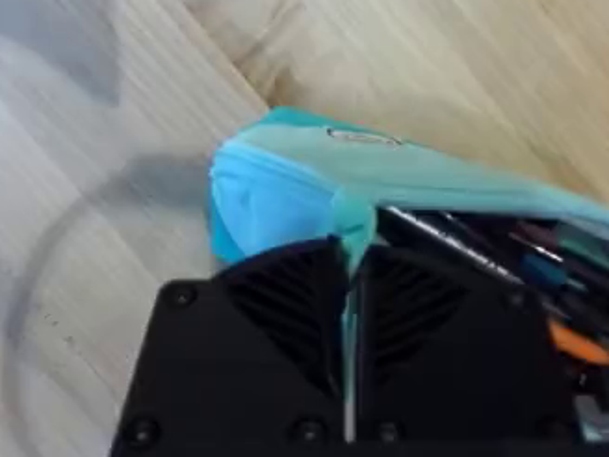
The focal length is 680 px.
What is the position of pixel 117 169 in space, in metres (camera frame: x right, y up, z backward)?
(-0.086, 0.027, -0.318)

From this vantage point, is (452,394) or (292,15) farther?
(292,15)

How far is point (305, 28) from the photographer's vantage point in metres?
0.325

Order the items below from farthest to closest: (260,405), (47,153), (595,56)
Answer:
(595,56), (47,153), (260,405)

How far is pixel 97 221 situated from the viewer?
12.55 inches

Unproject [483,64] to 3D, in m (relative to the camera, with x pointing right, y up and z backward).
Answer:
(0.091, 0.083, -0.336)

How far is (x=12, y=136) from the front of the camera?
0.312 metres

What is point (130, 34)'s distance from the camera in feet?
1.035

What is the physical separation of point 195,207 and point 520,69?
17.7 centimetres

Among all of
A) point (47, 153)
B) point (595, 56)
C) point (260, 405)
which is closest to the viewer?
point (260, 405)

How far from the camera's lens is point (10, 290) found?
1.037ft

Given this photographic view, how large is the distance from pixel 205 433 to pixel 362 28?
0.257m

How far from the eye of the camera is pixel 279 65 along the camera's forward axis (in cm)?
32.4

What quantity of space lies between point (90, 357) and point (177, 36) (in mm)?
154

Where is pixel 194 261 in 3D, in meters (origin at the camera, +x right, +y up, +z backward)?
(-0.052, -0.015, -0.325)

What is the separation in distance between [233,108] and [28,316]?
13.3cm

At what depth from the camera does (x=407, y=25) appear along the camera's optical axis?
0.330 metres

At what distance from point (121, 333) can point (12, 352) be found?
0.048 m

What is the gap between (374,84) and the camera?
1.083ft

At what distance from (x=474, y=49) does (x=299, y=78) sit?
90 millimetres

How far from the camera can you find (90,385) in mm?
323

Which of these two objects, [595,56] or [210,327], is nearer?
[210,327]

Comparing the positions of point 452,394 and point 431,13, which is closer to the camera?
point 452,394
